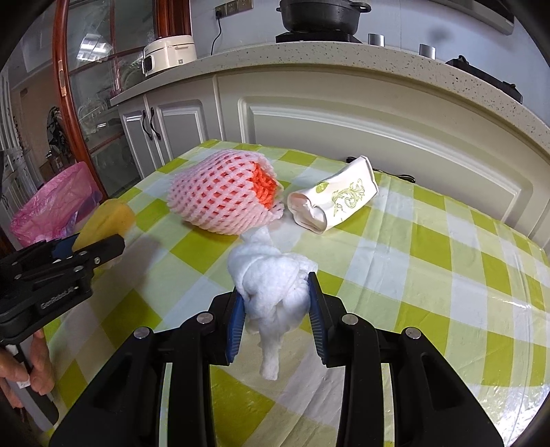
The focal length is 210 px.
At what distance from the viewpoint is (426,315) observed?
0.451ft

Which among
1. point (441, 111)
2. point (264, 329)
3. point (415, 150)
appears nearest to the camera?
point (264, 329)

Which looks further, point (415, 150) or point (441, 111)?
point (415, 150)

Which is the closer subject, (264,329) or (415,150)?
(264,329)

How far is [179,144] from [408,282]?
69.9 centimetres

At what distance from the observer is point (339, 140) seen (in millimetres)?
340

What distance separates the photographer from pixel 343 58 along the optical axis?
22.0 cm

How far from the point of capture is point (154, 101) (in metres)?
0.530

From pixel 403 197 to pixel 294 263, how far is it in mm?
236

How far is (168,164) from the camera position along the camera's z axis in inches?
14.76

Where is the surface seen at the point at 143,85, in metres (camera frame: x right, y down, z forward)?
(-0.438, -0.464, 0.472)

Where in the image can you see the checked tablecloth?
(430, 248)

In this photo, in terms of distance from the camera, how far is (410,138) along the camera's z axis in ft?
0.869

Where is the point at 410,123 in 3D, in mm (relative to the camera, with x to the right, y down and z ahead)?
(205, -159, 250)

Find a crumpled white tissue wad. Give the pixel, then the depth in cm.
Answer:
[272, 285], 9.8 cm

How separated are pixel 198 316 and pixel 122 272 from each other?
0.176 m

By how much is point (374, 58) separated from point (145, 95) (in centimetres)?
71.8

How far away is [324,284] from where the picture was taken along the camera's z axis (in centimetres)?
17.3

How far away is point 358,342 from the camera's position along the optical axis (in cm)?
6.3

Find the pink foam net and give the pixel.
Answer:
(223, 196)
